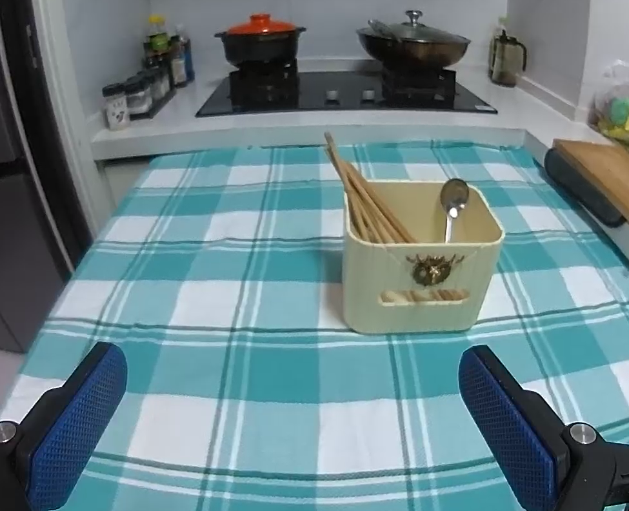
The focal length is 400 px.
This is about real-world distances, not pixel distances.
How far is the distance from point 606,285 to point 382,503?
0.44 meters

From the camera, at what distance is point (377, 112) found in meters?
0.86

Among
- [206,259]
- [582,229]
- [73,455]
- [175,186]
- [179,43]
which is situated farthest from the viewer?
[179,43]

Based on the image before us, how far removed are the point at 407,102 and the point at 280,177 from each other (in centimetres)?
42.3

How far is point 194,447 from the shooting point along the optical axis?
323 mm

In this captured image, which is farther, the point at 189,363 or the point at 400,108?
the point at 400,108

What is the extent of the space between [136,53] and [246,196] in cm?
74.1

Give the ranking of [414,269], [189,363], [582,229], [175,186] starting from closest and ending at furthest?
[414,269] < [189,363] < [582,229] < [175,186]

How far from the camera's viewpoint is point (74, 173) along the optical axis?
0.77m

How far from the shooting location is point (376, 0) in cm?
111.7

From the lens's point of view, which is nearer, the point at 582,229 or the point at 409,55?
the point at 582,229

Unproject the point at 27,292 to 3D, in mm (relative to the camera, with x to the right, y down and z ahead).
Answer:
(-893, 130, 1009)

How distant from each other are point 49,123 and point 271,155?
503 millimetres

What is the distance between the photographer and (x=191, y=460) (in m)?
0.31

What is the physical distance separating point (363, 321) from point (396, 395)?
0.09 m

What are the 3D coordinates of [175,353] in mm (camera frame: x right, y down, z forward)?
(-151, 110, 410)

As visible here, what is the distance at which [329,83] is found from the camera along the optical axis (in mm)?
1074

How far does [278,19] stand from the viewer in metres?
1.15

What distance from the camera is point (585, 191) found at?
594 millimetres

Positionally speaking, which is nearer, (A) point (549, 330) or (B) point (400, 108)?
(A) point (549, 330)

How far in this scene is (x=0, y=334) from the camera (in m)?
1.16

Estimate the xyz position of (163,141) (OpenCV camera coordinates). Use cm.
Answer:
(-33.3, -25.1, 81.3)

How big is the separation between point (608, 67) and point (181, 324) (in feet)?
3.82
